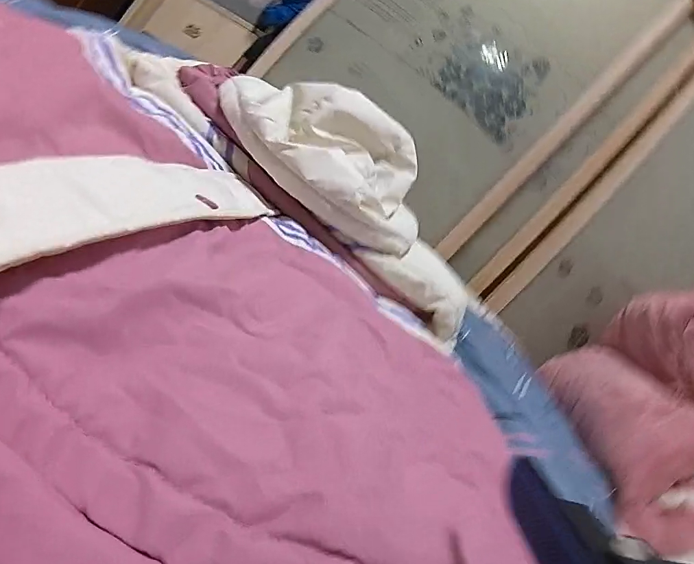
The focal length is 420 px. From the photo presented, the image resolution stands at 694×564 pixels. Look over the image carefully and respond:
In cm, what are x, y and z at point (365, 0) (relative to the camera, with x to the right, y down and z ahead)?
(4.8, -86.8, 107.7)

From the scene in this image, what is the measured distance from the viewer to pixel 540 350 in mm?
1226

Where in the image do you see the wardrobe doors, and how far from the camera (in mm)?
(602, 128), 1076 mm

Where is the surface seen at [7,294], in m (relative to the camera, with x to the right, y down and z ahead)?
(-0.100, -0.001, 0.095)

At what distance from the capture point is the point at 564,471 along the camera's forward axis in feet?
1.132

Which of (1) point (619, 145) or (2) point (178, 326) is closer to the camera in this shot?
(2) point (178, 326)

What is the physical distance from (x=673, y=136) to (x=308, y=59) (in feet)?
3.841

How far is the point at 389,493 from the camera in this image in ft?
0.423

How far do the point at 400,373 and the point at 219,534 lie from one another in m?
0.156

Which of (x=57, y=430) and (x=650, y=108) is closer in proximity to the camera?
(x=57, y=430)

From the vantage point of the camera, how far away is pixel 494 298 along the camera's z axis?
1.215 metres

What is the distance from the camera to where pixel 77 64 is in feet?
0.881

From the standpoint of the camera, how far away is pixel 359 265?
381 mm

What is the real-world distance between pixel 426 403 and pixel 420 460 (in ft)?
0.190

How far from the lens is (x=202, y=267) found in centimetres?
16.8

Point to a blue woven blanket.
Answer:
(546, 407)

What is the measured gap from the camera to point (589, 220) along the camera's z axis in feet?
3.674

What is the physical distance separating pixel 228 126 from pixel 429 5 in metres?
1.028

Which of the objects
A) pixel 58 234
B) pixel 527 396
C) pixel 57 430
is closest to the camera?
pixel 57 430

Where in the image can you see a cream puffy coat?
[334,156]
